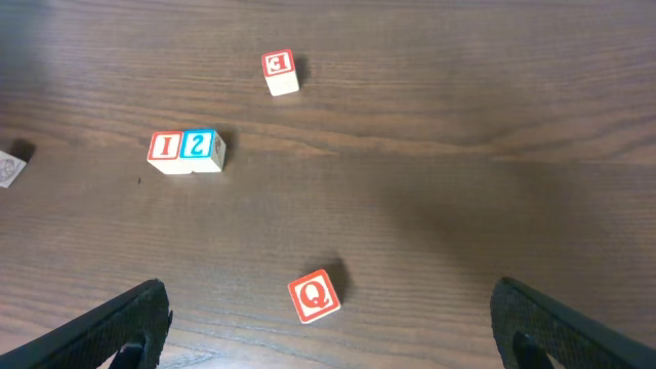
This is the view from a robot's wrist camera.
### Up or down, going by the wrist camera, to point the end effector at the cube at (279, 66)?
Up

### Which way is the cube at (279, 66) from the gripper, left or right?
Left

### How far in the gripper's pointing direction does the cube at (279, 66) lie beyond the fingertips?
27.1 cm

